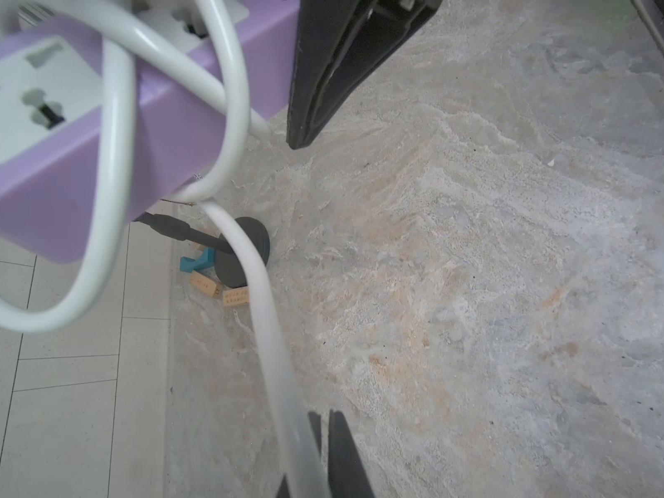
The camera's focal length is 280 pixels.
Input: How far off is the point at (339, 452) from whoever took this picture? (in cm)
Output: around 7.0 cm
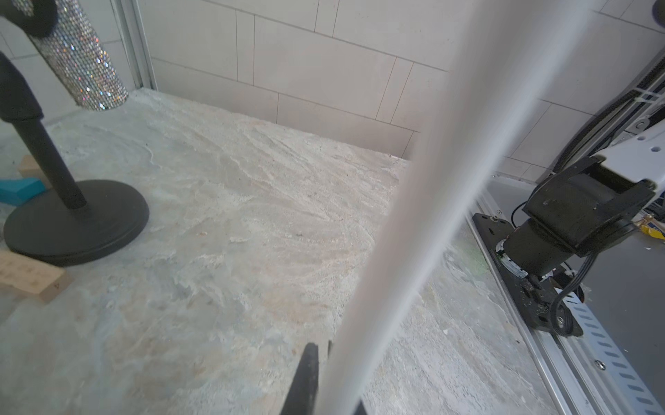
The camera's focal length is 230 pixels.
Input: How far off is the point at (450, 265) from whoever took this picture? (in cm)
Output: around 33.5 cm
